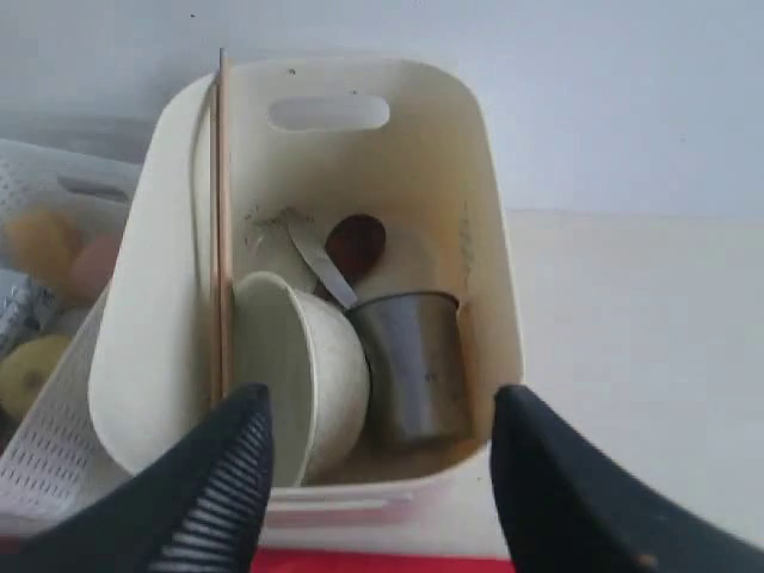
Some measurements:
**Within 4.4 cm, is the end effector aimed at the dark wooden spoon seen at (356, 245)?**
no

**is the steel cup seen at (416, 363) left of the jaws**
no

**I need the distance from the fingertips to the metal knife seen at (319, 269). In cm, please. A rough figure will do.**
31 cm

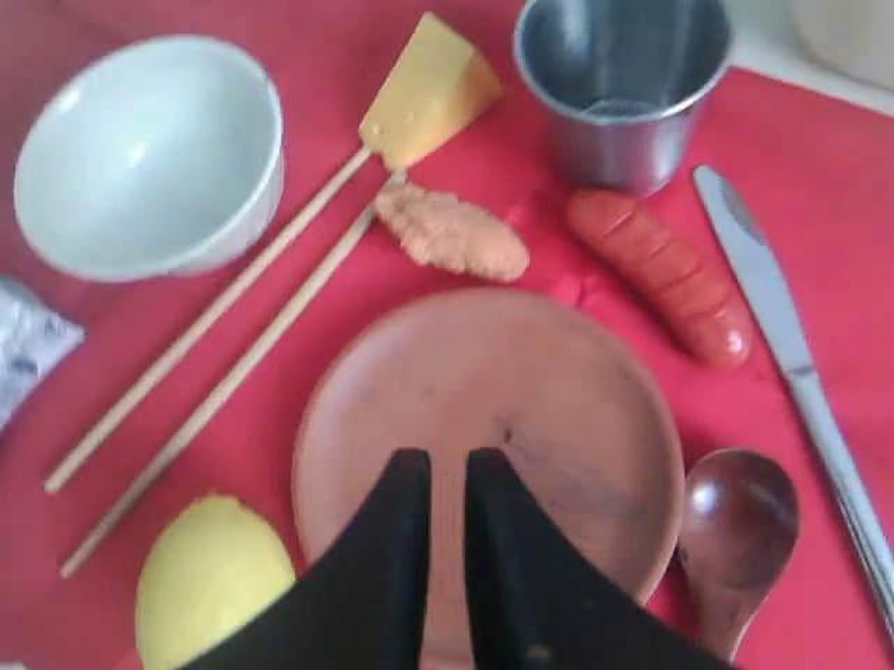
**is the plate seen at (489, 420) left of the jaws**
no

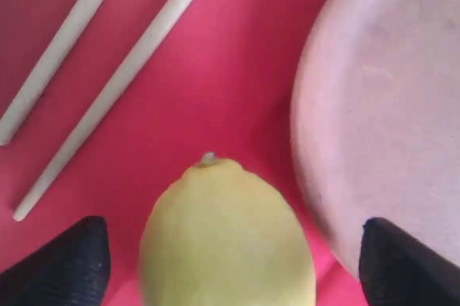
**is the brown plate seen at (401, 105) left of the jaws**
no

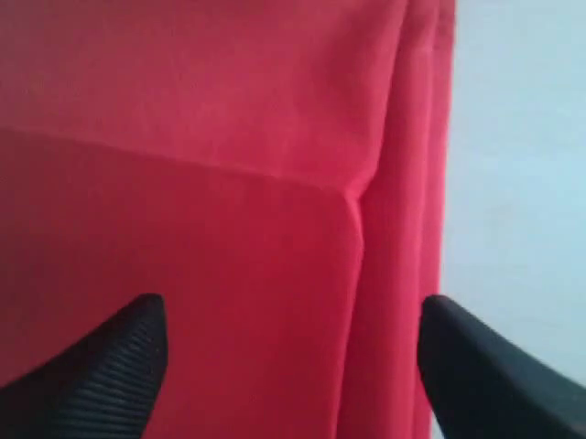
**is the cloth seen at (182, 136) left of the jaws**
yes

